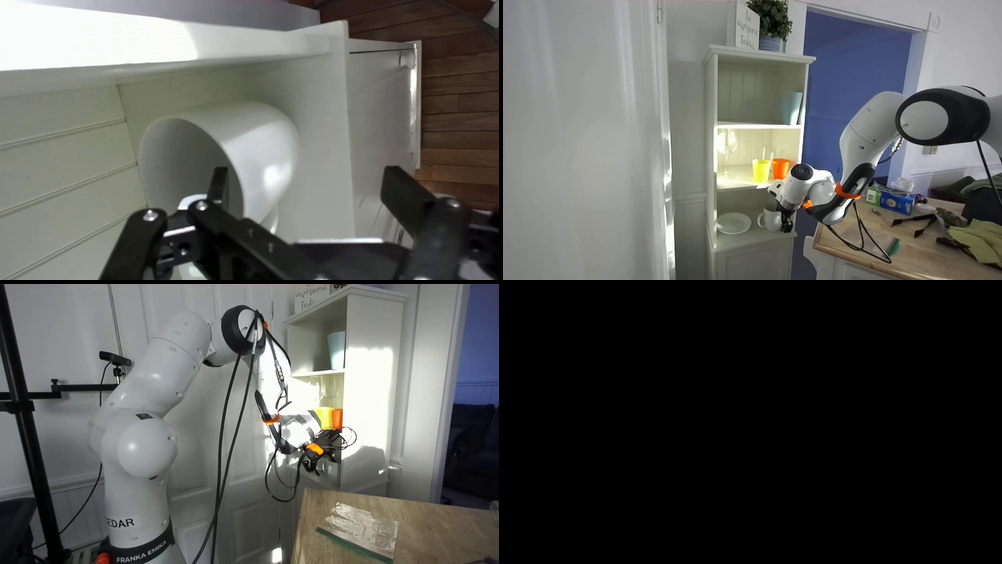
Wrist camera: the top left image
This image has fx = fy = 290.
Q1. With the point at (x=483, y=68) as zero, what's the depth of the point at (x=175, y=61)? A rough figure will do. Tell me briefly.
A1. -731 millimeters, approximately.

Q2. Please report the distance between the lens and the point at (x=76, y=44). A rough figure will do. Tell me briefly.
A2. 70 millimeters, roughly.

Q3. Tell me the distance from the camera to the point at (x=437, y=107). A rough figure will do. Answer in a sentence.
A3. It's about 923 millimeters away.

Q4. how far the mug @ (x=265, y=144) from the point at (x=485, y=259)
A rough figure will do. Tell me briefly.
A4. Approximately 124 millimeters.

